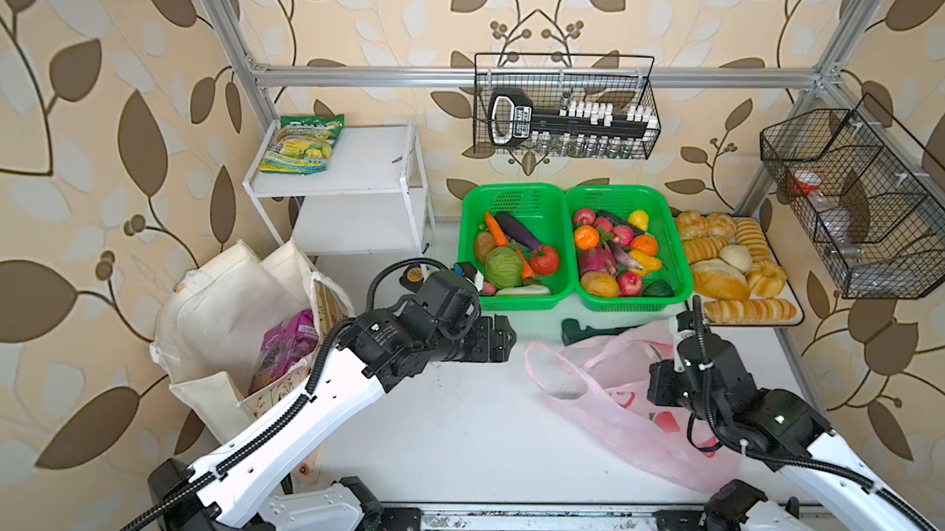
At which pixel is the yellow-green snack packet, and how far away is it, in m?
(302, 146), 0.855 m
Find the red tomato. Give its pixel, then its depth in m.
(544, 262), 1.043 m
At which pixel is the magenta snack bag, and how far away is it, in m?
(279, 349), 0.841 m
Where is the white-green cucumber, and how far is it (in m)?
(530, 290), 1.023 m
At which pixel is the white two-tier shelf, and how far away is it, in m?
(372, 195), 0.825 m
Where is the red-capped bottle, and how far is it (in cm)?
(804, 183), 82.2 cm
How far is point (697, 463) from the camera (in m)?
0.80
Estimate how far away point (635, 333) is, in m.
0.89
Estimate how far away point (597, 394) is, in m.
0.77
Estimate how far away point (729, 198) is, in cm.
119.8
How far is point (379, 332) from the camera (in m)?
0.49
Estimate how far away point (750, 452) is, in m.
0.51
